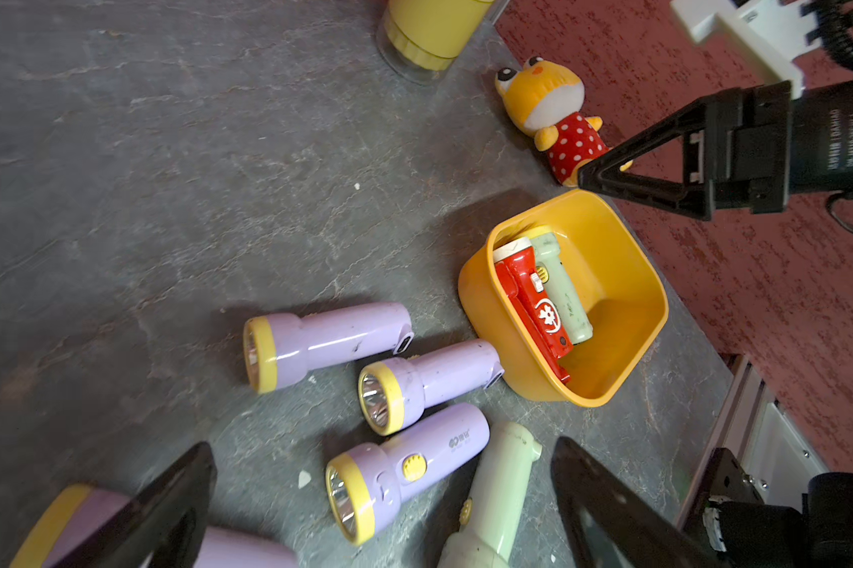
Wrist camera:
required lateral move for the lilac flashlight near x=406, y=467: right
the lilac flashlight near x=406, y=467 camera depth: 8 in
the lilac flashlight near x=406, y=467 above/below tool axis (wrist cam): down: 5 in
